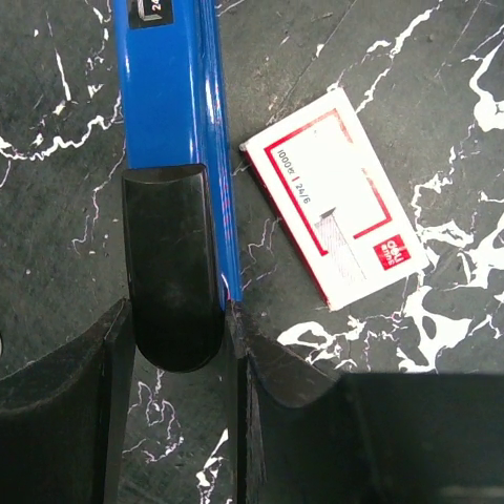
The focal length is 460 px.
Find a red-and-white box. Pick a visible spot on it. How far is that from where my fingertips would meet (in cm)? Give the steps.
Where the fingertips would meet: at (178, 310), depth ≈ 14.9 cm
Red-and-white box: at (311, 152), depth ≈ 15.2 cm
Forward = object depth - fingertip depth = 15.2 - 14.9 = 0.3 cm
Right of the fingertips ≈ 4.4 cm
Down from the fingertips ≈ -5.2 cm
Total distance = √(forward² + right² + down²) = √(0.3² + 4.4² + (-5.2)²) = 6.8 cm
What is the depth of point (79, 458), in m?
0.080
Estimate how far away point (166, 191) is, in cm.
12.3
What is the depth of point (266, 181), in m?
0.156
